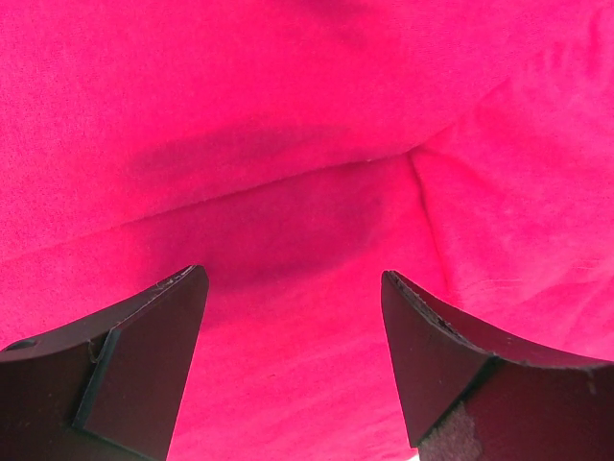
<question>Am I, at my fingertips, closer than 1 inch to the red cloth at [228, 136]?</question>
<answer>Nope.</answer>
